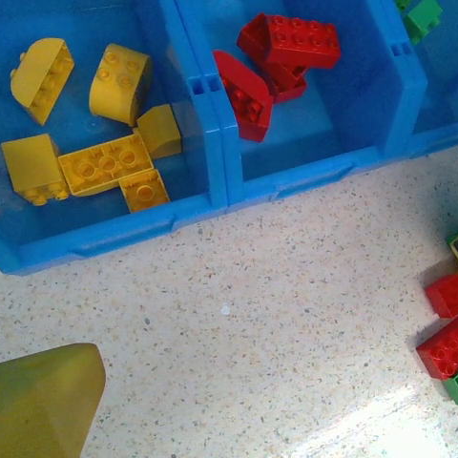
Q: Along the tool's pointing axis, how far past the tip is the green brick at 456,385? Report lengths in centimeters. Roughly is fine.
A: 17
Q: left or right for the green brick at 456,385
A: right
Q: Which way should I jog the tool to line it up with the red two-by-two brick at 446,353, left or right?
A: right
Q: Which ways, and how much each, should the gripper shift so its fingertips land on the yellow brick at 38,80? Report lengths in centimeters. Roughly is fine. Positive means right and down and forward.
A: (-19, -5, +23)
Q: Along the gripper's pointing direction, would the red two-by-two brick at 446,353 lie beyond a 40 cm advance? True or false?
A: False.
